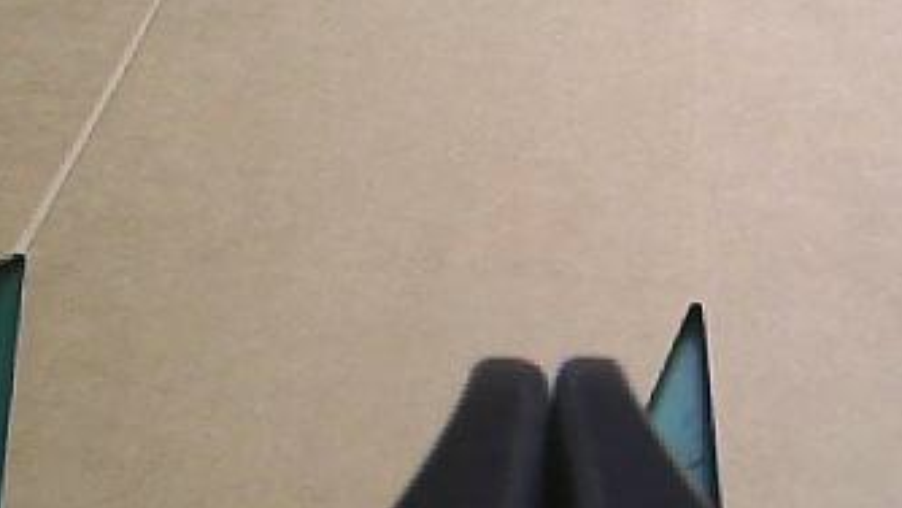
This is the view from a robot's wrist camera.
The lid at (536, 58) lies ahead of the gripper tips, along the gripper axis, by 0.30 m.
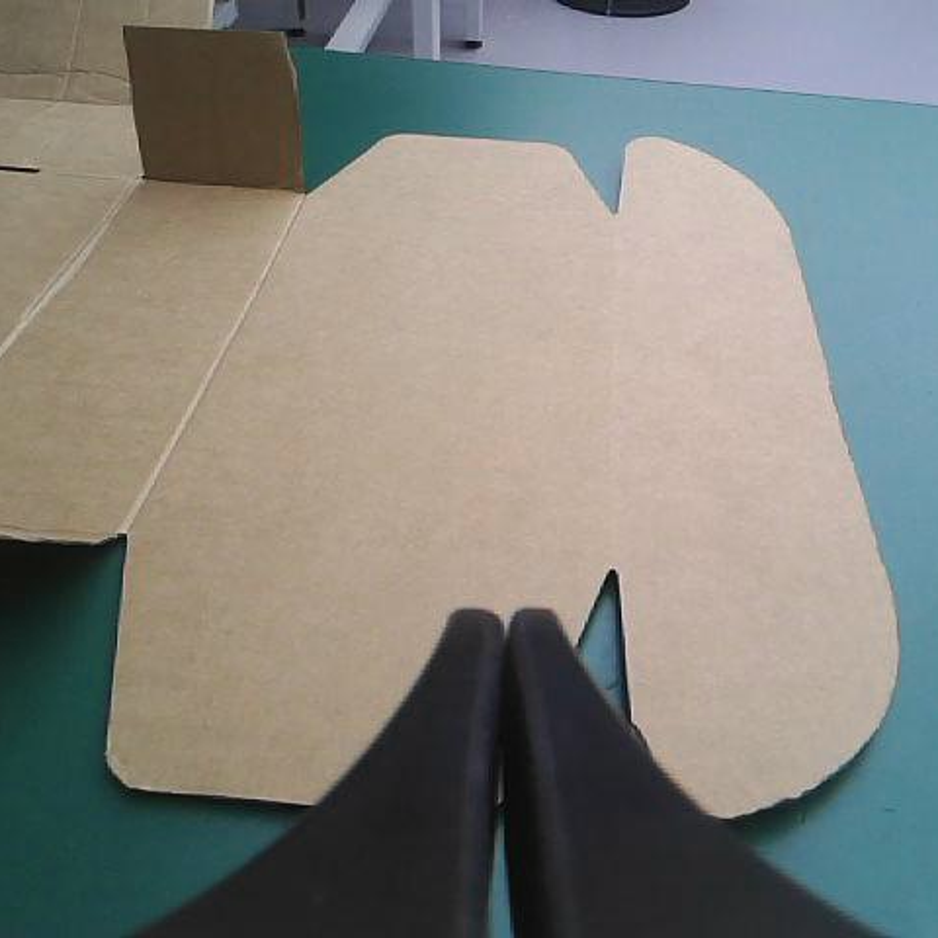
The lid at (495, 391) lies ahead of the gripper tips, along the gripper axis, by 0.30 m.
